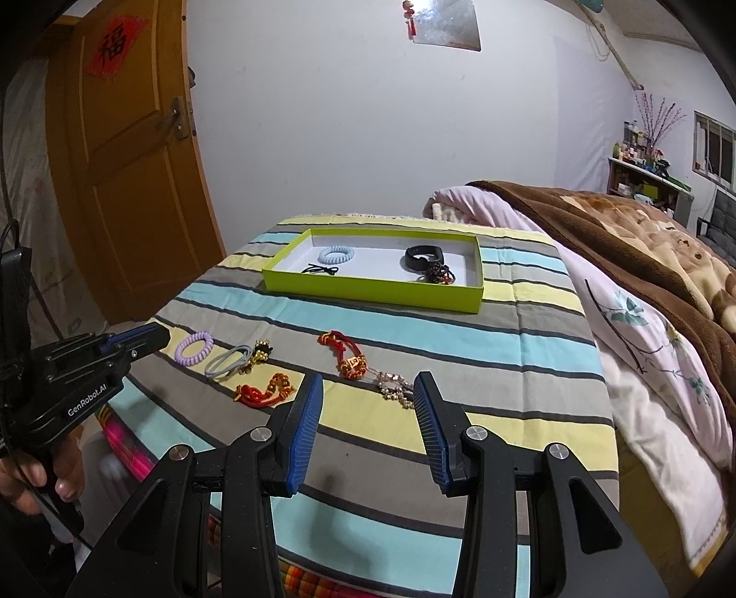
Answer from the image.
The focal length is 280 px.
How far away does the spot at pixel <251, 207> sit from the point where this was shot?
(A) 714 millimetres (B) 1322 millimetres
B

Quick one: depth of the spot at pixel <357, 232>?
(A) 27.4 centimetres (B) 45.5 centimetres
B

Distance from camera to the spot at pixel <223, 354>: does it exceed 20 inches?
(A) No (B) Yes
A

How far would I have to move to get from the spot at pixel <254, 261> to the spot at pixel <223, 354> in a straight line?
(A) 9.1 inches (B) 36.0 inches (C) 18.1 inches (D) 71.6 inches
A

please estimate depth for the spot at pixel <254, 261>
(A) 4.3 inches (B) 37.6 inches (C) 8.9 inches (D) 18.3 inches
D

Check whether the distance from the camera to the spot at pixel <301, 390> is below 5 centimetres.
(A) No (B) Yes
A

